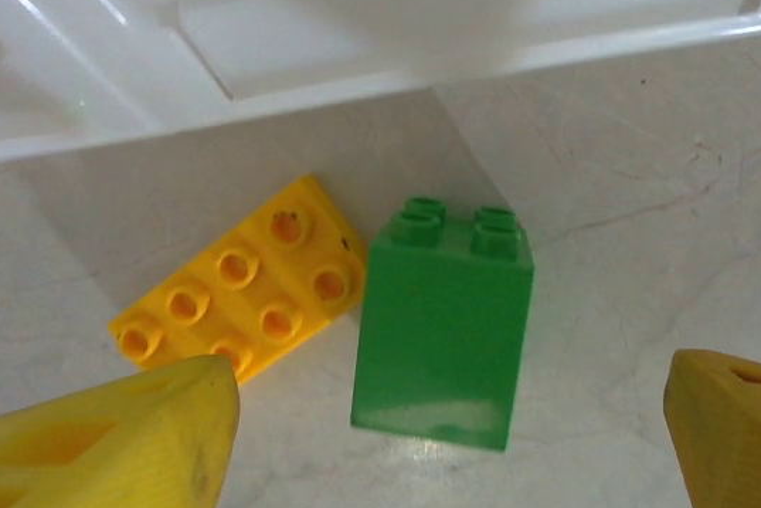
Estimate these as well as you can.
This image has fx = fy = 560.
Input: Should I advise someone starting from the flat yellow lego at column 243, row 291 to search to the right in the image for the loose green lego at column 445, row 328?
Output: yes
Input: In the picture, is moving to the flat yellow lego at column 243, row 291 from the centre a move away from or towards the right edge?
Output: away from
